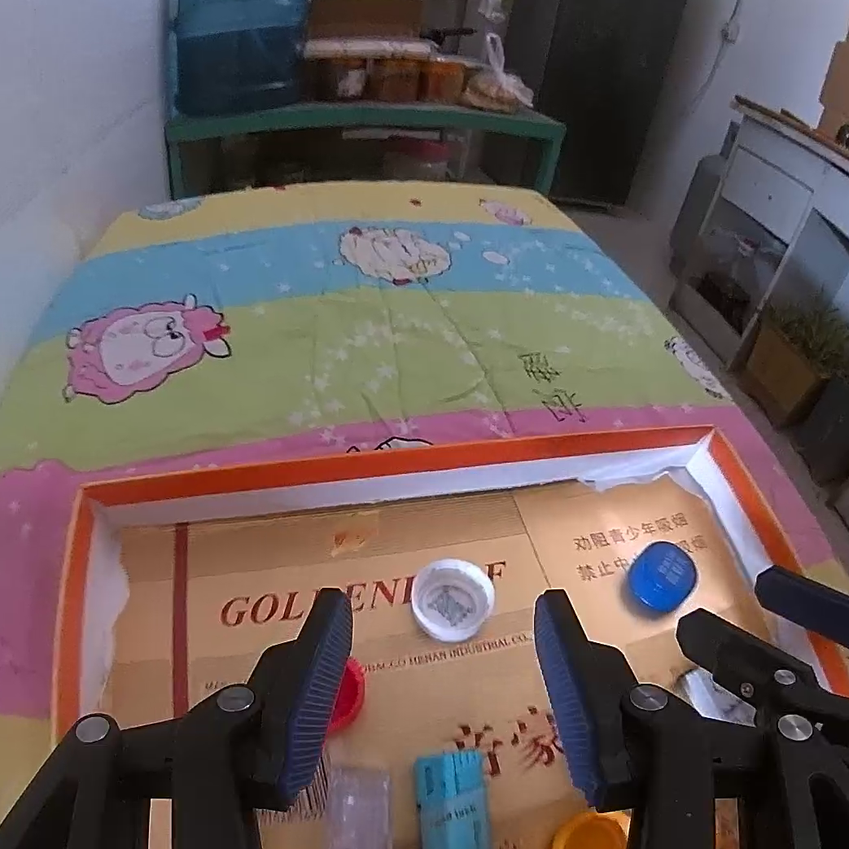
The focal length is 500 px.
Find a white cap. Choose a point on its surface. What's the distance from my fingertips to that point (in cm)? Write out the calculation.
Where the fingertips would meet: at (446, 602), depth: about 13.1 cm
White cap: at (452, 598), depth: about 18.4 cm
Ahead = object depth - fingertip depth = 18.4 - 13.1 = 5.3 cm
Right of the fingertips: about 0.2 cm
Down from the fingertips: about 1.3 cm
Distance = sqrt(ahead^2 + right^2 + down^2) = sqrt(5.3^2 + 0.2^2 + 1.3^2) = 5.5 cm
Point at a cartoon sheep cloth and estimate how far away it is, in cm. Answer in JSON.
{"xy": [326, 321], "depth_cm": 30.1}
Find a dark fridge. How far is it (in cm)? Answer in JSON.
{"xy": [611, 53], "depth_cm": 141.8}
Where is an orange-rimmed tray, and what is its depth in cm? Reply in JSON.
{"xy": [391, 461], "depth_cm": 20.0}
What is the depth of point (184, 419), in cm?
23.5
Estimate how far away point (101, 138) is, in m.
0.379
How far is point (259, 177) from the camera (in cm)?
139.0
